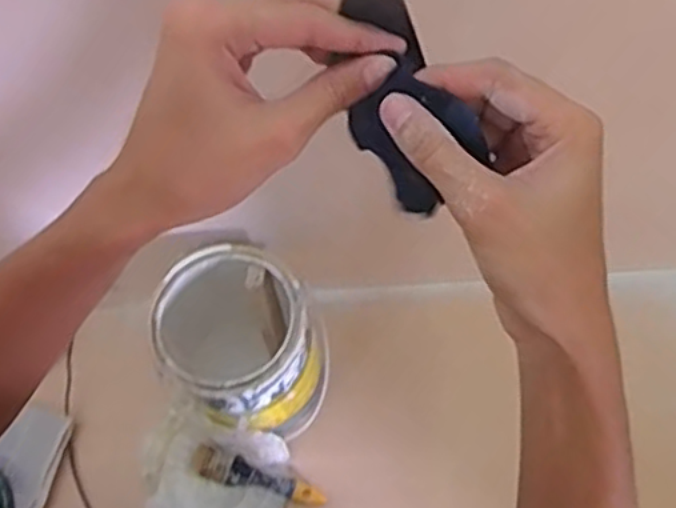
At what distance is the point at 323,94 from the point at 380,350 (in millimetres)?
781

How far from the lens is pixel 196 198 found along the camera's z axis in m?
0.34

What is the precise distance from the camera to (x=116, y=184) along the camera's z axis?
0.35 meters

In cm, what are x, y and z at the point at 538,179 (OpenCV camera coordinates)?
(8.3, -3.1, 32.9)

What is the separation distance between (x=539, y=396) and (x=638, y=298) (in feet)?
2.54

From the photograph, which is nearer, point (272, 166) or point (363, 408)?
point (272, 166)

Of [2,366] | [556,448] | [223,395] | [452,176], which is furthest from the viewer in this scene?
[223,395]

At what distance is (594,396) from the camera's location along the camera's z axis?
346 mm

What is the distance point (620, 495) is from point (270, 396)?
58.1cm

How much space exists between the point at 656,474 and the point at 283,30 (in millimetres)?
946

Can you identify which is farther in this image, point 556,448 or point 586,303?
point 556,448

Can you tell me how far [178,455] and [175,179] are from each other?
779 mm

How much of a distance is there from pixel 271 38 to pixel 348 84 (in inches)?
1.56

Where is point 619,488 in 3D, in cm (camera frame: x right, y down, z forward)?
(12.7, 10.6, 35.9)

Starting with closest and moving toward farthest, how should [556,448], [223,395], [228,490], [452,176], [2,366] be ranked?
[452,176] → [556,448] → [2,366] → [223,395] → [228,490]

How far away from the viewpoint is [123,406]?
111.6cm

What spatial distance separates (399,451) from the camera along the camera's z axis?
105.3 centimetres

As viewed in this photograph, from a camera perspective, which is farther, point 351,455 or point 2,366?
point 351,455

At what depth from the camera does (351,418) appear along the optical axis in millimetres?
1089

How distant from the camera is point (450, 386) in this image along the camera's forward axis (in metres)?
1.05

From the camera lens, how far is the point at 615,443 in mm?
351

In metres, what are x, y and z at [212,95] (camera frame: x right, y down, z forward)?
(-0.050, -0.063, 0.319)

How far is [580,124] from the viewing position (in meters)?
0.33
